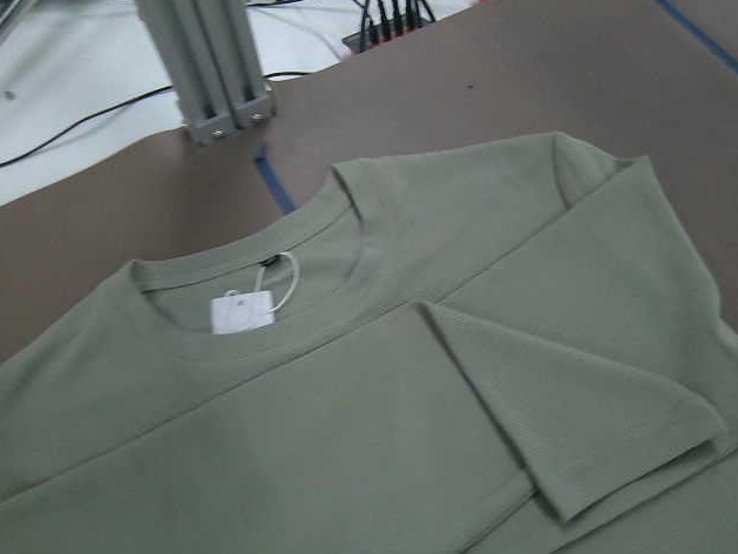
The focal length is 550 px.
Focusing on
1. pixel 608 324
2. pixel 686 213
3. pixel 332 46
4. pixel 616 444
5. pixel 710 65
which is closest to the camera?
pixel 616 444

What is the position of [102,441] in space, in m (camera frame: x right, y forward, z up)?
(-0.160, 0.328, -0.099)

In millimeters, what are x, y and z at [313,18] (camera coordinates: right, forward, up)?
(-64, 637, 301)

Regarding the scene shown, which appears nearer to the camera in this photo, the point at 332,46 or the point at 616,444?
the point at 616,444

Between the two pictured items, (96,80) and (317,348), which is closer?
(317,348)

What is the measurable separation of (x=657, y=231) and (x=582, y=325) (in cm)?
9.8

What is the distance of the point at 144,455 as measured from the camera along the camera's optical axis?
32.4 cm

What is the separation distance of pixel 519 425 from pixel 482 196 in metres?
0.168

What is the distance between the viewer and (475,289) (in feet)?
1.223

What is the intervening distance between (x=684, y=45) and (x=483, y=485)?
418mm

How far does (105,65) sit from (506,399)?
559 millimetres

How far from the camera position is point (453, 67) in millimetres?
463

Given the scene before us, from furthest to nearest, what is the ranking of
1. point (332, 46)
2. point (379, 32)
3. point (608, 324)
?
point (332, 46)
point (379, 32)
point (608, 324)

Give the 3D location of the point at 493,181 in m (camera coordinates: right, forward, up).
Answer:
(0.094, 0.411, 0.072)

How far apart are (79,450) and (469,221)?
0.295m

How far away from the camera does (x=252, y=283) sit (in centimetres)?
37.4

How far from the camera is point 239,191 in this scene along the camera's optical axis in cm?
40.8

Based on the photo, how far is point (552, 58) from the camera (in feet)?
1.538

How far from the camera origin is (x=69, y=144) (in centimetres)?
56.2

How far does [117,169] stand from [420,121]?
0.777 ft

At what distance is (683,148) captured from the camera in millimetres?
428

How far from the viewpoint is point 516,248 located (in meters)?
0.388

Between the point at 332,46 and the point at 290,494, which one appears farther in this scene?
the point at 332,46
